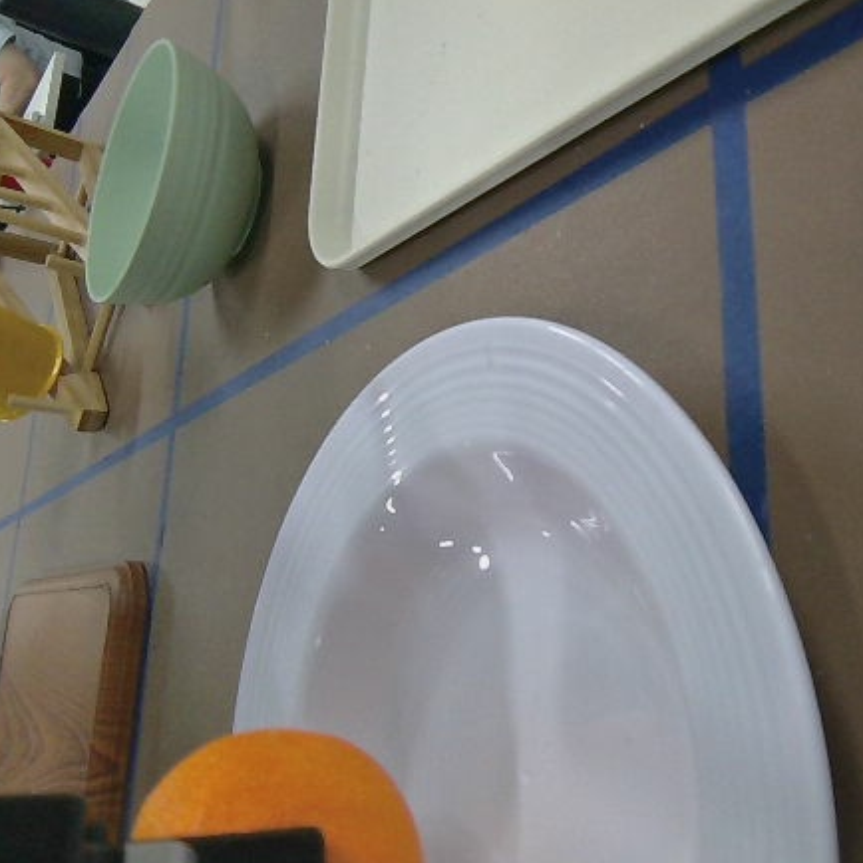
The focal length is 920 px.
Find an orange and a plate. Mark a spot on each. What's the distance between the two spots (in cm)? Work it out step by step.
Orange: at (249, 782), depth: about 19.3 cm
Plate: at (523, 597), depth: about 23.8 cm
Offset in the image plane: about 6.4 cm
Depth offset = 23.8 - 19.3 = 4.5 cm
Straight-line distance = sqrt(offset in the image plane^2 + depth offset^2) = sqrt(6.4^2 + 4.5^2) = 7.8 cm
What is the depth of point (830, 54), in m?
0.201
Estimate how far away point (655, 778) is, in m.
0.195
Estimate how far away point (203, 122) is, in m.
0.418
